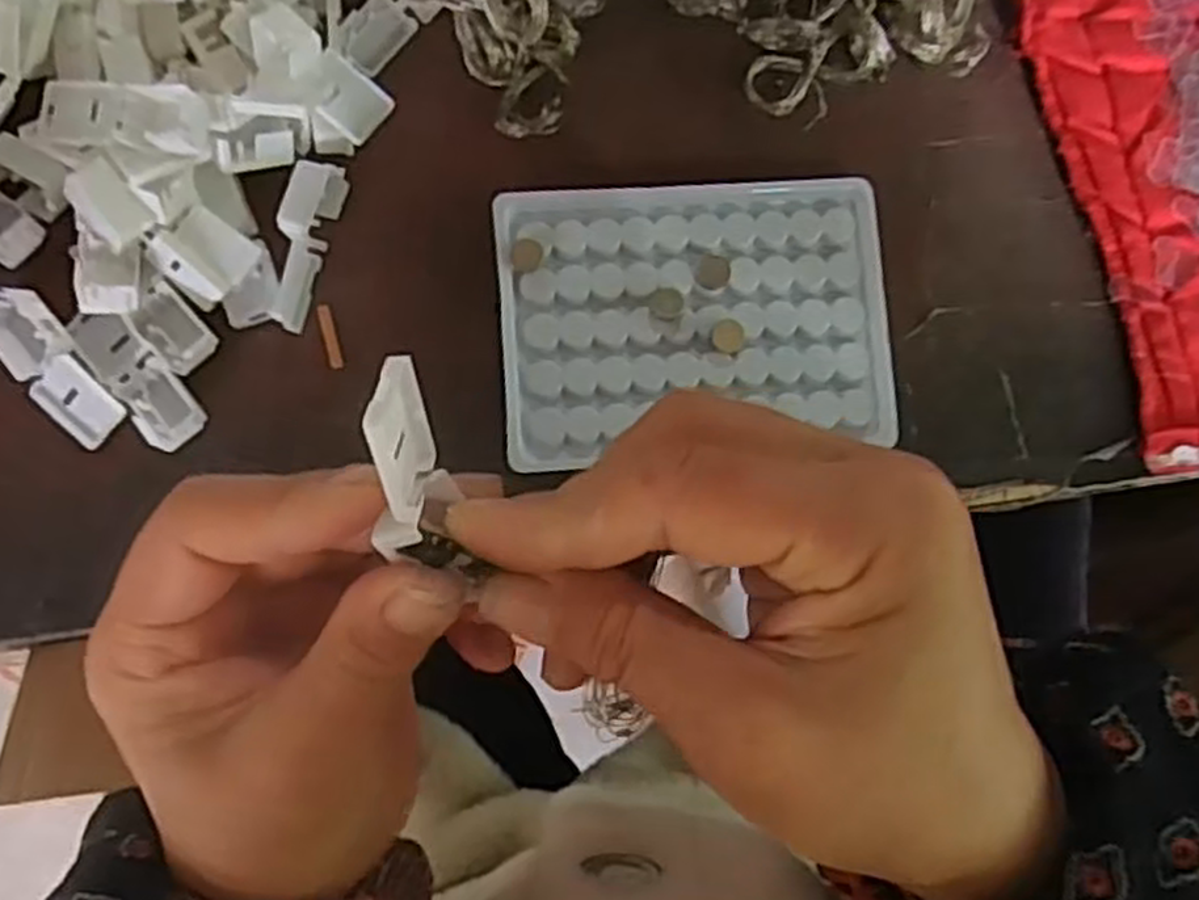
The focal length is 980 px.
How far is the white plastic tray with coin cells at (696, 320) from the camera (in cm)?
33.2
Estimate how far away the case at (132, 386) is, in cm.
31.7
